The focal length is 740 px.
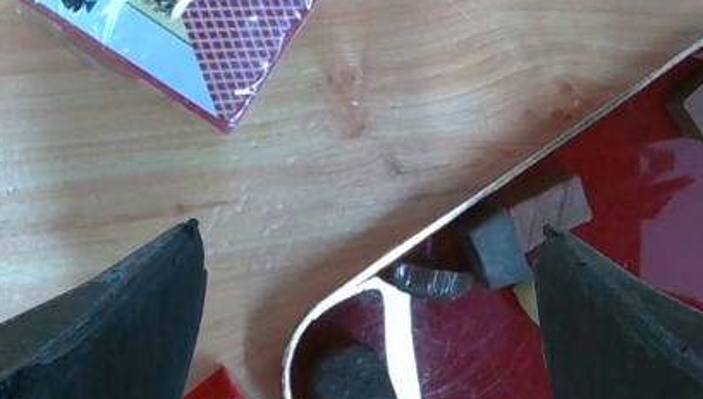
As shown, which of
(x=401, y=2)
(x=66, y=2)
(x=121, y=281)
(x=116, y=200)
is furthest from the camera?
(x=401, y=2)

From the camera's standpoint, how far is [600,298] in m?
0.110

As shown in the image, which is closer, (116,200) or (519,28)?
(116,200)

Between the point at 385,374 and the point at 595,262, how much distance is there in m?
0.144

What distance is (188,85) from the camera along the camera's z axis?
0.225 metres

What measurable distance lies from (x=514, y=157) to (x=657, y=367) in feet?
0.661

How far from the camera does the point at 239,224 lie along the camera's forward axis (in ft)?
0.836

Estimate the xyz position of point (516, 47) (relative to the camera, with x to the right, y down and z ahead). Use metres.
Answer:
(0.063, -0.059, 0.280)

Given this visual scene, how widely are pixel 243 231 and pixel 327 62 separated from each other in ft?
0.213

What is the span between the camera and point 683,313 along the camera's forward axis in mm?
100

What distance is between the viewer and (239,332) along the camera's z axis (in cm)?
25.9

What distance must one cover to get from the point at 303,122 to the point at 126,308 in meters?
0.161

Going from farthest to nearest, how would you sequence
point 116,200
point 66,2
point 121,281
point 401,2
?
point 401,2 > point 116,200 > point 66,2 > point 121,281

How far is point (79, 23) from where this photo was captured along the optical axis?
8.42 inches

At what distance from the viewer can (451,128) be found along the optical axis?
0.903 feet

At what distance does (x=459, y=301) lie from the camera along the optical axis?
0.278m

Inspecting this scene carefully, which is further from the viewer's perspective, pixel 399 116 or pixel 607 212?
pixel 607 212

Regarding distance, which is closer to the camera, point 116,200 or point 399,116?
point 116,200

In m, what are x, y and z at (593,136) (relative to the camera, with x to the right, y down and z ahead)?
(0.096, -0.025, 0.289)

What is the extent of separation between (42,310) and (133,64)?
13.3cm

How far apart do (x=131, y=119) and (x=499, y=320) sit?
5.99 inches

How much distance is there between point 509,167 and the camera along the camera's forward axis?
28.4cm

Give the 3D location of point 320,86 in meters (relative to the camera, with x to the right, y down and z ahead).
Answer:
(-0.011, -0.040, 0.259)
